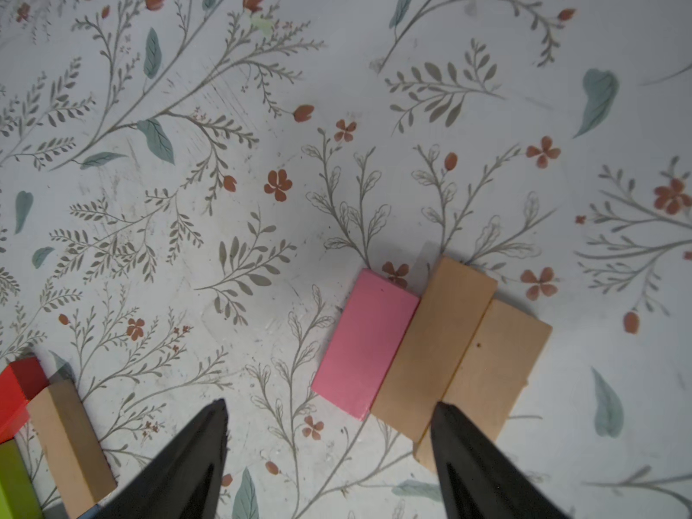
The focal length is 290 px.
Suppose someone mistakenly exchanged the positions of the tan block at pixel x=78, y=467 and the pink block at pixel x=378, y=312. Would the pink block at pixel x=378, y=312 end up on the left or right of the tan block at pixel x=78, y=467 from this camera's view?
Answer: left
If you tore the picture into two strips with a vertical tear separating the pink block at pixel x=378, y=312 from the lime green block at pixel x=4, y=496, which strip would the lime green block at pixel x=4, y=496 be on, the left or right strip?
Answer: left
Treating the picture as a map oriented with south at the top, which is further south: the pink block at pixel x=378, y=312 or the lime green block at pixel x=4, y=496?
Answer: the pink block
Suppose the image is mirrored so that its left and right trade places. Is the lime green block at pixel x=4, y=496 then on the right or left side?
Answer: right
